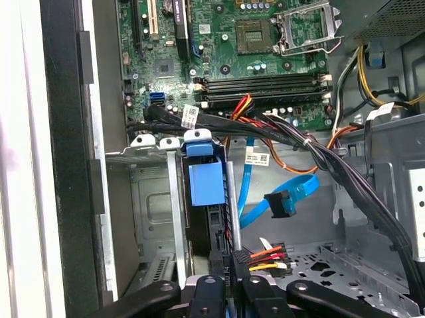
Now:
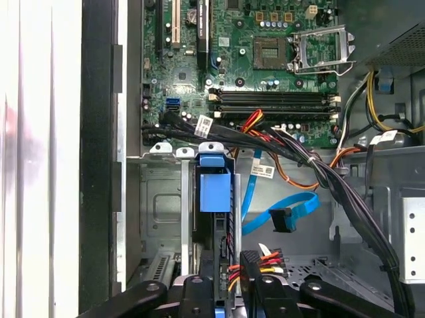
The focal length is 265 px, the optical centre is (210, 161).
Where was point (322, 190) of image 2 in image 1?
[321, 173]
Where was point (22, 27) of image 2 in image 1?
out of view
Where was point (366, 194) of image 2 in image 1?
[367, 174]
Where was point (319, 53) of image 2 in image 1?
[305, 32]
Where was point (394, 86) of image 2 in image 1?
[385, 59]
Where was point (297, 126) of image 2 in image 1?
[289, 109]
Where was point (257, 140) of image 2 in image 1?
[248, 126]
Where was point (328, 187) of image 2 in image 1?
[327, 168]
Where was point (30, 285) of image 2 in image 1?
[26, 303]
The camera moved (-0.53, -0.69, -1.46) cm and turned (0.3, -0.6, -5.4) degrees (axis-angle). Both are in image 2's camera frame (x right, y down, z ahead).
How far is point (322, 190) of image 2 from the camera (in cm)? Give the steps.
In image 1: (321, 173)
Lens distortion: small
Without the rotation = (321, 173) rotated by (-0.3, 0.6, 5.4) degrees = (323, 185)
Disparity in y = 185 - 190 = -5 px, too small to triangulate
Depth by eye: about 33.6 cm
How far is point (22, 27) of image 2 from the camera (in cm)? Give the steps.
In image 1: out of view, so can't triangulate
Depth by eye: about 33.2 cm
